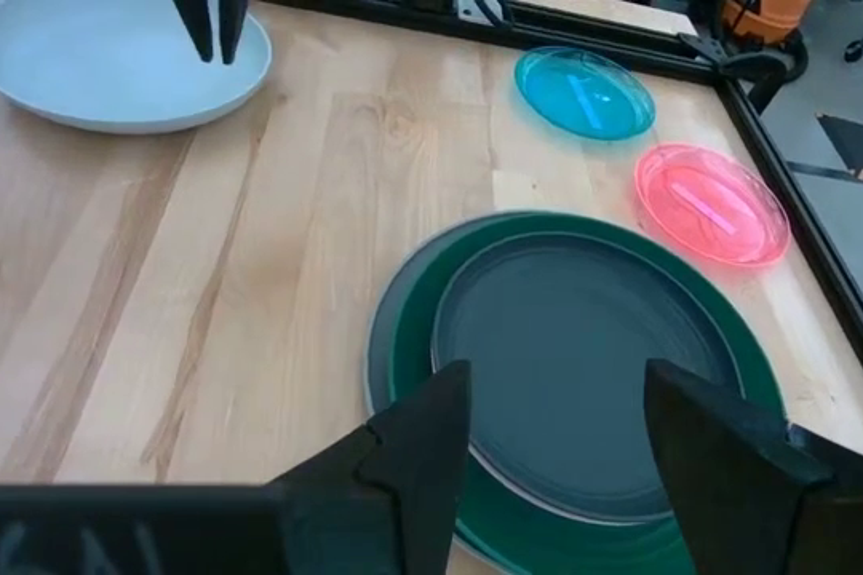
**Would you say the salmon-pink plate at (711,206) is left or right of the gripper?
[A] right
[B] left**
A

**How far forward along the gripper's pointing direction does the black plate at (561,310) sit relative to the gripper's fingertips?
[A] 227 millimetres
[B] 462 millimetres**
A

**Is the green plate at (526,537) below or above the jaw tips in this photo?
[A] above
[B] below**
B

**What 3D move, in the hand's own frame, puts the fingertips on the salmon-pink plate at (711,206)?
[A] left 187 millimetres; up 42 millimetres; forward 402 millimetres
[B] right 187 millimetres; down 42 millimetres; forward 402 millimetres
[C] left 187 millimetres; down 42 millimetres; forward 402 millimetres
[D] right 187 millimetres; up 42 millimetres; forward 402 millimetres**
B

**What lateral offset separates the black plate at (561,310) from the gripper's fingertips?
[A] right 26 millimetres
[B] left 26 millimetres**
A

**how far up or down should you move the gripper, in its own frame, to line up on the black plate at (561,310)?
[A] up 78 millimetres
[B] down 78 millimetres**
B

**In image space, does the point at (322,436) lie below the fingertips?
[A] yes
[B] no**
A

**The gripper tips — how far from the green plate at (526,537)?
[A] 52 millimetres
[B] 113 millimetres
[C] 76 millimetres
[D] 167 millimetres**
D

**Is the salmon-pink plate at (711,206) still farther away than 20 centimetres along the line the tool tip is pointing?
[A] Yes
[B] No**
A

